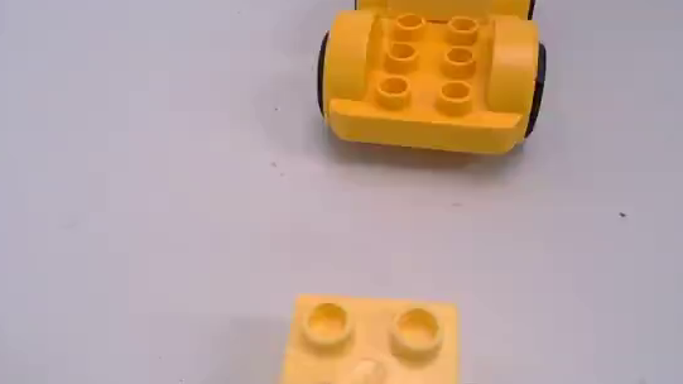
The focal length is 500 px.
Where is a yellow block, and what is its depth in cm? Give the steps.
Pixel: (408, 80)
Opposite edges: (325, 73), (534, 87)
Size in the image = √((534 − 325)² + (87 − 73)²) = 209 px
Real size ≈ 5.5 cm
Depth = focal length × real size / size in the image = 500 × 5.5 / 209 = 13.2 cm
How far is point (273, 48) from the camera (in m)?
0.185
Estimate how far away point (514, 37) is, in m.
0.127
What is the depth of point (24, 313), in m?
0.122
